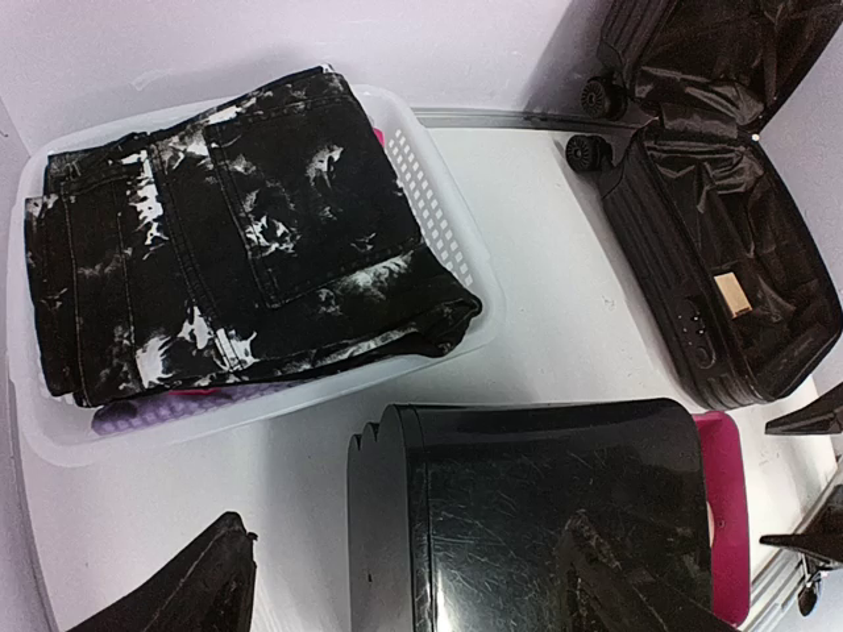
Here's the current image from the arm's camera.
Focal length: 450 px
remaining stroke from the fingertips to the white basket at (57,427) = 101 mm
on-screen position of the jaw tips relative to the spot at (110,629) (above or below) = Above
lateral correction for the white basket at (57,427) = Left
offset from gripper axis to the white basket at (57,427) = Left by 219 mm, then down by 71 mm
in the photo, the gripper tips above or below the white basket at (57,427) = Below
